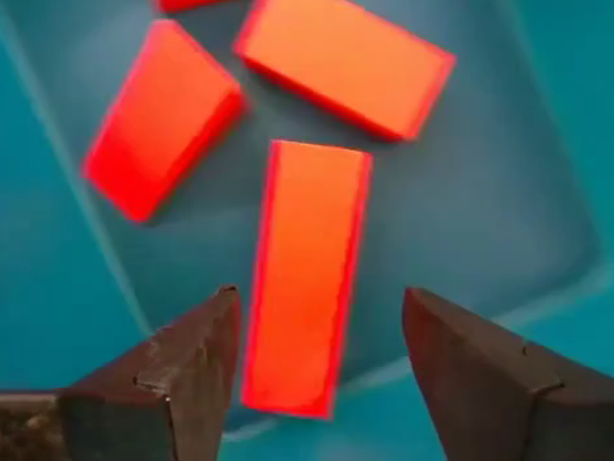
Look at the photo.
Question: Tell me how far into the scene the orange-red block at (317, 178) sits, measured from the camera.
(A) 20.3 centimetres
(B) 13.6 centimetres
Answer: B

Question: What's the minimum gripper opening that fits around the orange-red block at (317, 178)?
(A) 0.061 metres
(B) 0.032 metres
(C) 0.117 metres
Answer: B

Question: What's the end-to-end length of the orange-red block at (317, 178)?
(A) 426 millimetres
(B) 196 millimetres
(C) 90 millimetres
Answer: C

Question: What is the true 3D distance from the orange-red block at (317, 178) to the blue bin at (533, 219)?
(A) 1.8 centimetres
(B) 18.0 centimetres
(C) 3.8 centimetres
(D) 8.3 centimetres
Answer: D

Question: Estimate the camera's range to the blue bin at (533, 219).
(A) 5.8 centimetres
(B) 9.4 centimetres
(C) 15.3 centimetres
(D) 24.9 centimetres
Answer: C

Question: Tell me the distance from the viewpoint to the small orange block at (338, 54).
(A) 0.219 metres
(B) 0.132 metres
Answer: B

